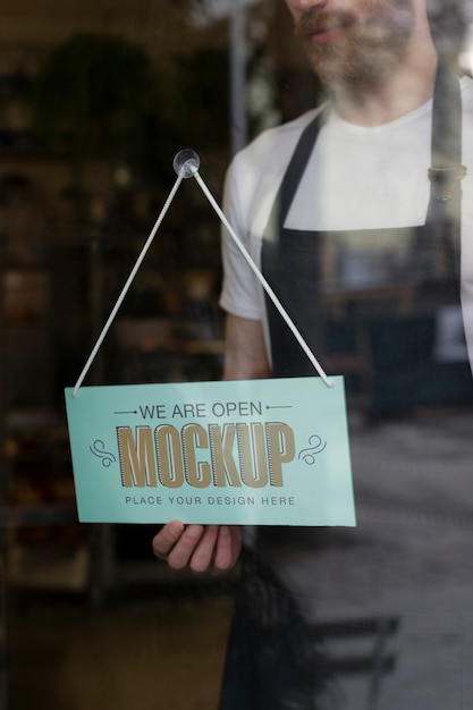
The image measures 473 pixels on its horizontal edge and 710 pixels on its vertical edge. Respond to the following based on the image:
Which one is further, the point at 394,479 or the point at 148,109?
the point at 148,109

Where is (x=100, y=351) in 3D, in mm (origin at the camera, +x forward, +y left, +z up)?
(1380, 182, 5)

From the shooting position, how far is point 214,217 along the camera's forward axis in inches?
55.0

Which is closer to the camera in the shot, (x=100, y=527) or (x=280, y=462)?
(x=280, y=462)

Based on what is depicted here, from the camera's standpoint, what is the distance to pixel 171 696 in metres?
1.35

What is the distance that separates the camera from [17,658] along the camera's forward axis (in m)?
2.39

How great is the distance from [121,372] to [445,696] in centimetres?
90

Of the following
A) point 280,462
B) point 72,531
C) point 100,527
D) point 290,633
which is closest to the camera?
point 280,462

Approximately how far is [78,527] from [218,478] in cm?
178

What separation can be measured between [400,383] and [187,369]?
1.16m

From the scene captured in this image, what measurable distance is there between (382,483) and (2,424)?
1.92 metres

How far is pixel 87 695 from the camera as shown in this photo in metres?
1.77

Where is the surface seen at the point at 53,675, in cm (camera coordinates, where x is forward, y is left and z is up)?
(213, 38, -66)

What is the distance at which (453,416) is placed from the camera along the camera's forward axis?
3.40ft

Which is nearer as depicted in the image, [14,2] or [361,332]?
[361,332]

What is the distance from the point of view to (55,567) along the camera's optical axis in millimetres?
2857

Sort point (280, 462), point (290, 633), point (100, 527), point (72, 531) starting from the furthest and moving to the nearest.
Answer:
1. point (72, 531)
2. point (100, 527)
3. point (290, 633)
4. point (280, 462)

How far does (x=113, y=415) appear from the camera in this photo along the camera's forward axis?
103cm

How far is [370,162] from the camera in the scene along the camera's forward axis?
3.54 ft

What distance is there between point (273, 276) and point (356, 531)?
0.29 metres

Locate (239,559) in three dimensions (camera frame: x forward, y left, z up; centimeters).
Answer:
(122, 0, -24)

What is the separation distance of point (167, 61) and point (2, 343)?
1.23 meters

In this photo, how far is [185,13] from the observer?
2.12 metres
